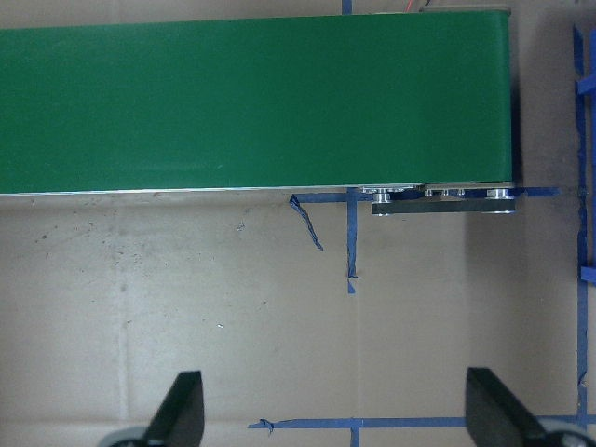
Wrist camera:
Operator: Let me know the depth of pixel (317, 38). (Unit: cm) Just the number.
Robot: 38.6
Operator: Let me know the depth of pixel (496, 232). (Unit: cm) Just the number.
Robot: 45.4
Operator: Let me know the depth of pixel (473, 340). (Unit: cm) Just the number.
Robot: 45.8
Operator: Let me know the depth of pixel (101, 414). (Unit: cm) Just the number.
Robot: 47.1
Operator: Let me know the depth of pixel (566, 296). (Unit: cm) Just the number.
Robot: 45.4
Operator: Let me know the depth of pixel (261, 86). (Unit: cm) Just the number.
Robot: 38.8
